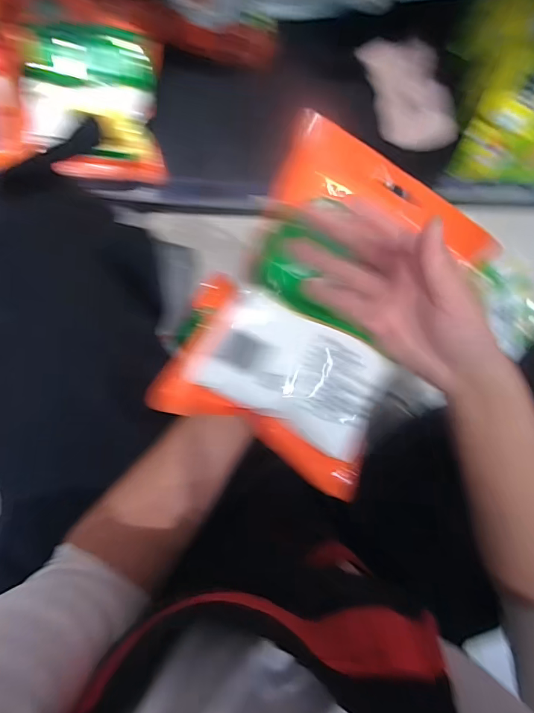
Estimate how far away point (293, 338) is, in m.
0.285
